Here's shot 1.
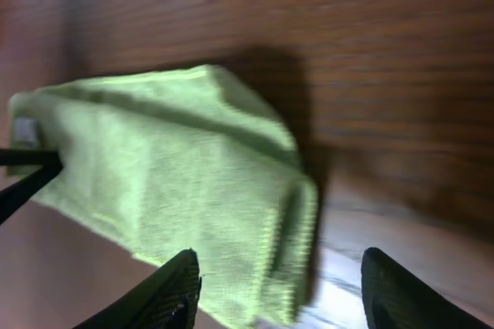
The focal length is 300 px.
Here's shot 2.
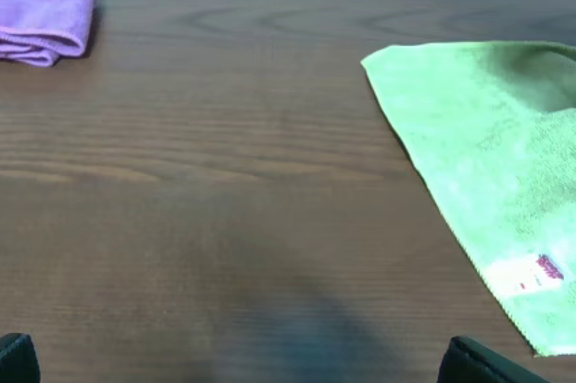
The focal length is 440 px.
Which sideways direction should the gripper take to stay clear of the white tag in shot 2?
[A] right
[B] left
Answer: B
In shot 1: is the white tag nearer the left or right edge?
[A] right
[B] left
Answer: B
